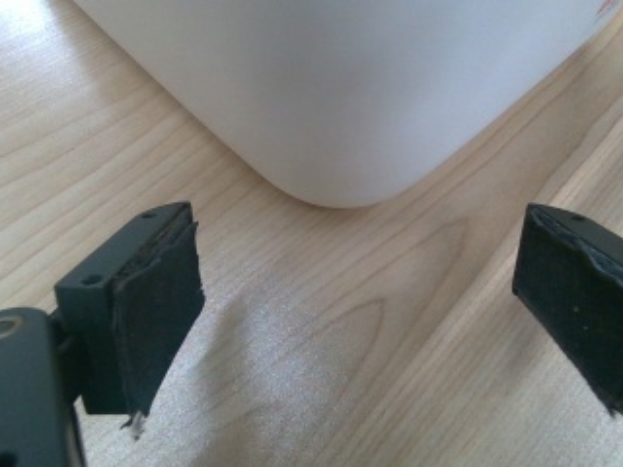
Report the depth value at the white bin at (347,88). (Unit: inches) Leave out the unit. 3.4
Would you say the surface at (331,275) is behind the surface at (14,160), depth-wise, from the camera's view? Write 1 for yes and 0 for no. 0
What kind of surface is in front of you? A light wood-grain surface
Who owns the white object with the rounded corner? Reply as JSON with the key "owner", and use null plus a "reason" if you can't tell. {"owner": null, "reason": "The photo doesn't show who owns it"}
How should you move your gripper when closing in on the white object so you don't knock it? Slowly, with the jaws open
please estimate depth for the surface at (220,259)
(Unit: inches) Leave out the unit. 5.1
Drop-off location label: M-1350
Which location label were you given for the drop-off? M-1350
